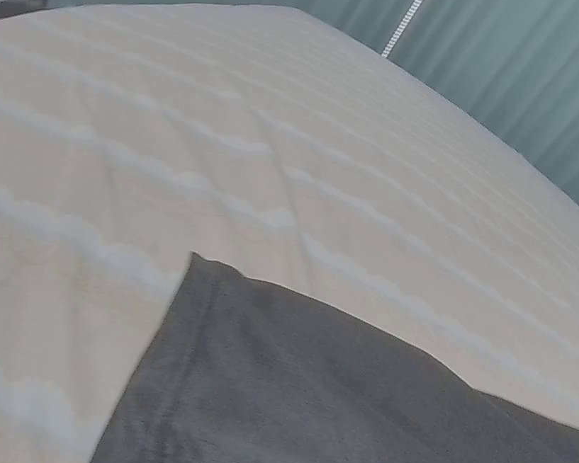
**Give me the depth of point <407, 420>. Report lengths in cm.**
Depth: 13.7 cm.

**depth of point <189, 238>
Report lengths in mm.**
Roughly 195 mm.

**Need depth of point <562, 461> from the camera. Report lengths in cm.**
Estimated at 15.7 cm.

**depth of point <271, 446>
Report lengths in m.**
It's 0.111 m away.

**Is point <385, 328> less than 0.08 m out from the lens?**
no

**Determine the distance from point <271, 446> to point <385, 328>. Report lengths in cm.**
Estimated: 11.2 cm.

